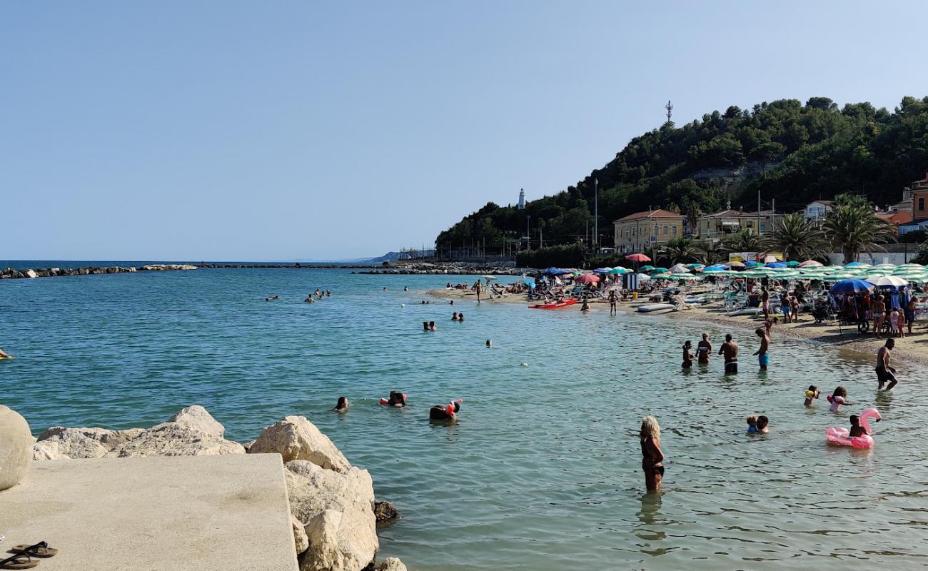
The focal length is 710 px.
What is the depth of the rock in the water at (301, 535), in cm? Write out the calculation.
Edges: (293, 515), (299, 555)
True size ≈ 38.0 cm
Size in pixels = √((299 - 293)² + (555 - 515)²) = 40 px
Depth = focal length × true size / size in pixels = 710 × 38.0 / 40 = 674.5 cm
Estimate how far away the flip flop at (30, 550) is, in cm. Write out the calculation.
Edges: (9, 551), (57, 550)
True size ≈ 34.2 cm
Size in pixels = √((57 - 9)² + (551 - 550)²) = 48 px
Depth = focal length × true size / size in pixels = 710 × 34.2 / 48 = 505.9 cm
